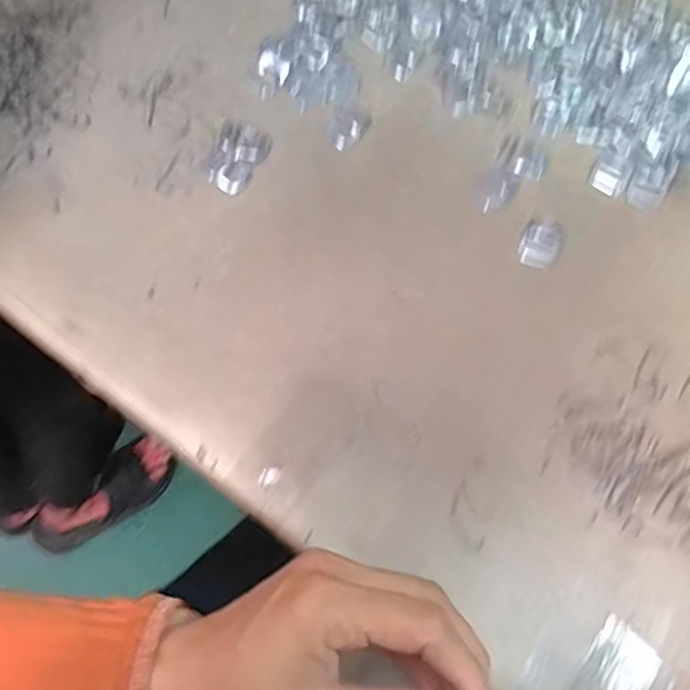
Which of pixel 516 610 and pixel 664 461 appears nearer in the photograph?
pixel 516 610

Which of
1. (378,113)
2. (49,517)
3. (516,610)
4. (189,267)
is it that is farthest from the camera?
(49,517)

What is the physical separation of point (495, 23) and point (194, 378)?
1.355 feet

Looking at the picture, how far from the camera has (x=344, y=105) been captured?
52.6 cm

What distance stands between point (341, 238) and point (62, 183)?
21.5cm

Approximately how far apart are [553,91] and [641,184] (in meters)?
0.11

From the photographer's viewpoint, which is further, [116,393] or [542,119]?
[542,119]

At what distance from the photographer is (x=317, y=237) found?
47.3 cm

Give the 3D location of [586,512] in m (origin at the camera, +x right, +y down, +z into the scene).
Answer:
(0.151, 0.105, 0.396)

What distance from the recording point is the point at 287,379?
0.42m

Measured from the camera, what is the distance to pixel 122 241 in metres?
0.46

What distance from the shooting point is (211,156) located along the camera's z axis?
0.50 m

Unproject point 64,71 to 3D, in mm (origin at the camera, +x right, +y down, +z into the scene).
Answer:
(-229, -223, 519)

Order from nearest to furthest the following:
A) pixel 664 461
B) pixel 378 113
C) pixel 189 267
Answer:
1. pixel 664 461
2. pixel 189 267
3. pixel 378 113

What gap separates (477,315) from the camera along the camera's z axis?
17.52 inches

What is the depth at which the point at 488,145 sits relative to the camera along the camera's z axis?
51.6cm

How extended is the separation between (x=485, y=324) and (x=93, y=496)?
88.5 centimetres

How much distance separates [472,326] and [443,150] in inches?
6.28

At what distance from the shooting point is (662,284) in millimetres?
459

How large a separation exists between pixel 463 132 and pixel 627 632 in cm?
38.0

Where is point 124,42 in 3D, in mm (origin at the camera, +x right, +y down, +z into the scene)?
(-188, -258, 542)

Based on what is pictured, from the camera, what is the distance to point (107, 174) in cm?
48.0

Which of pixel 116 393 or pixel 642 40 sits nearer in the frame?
pixel 116 393
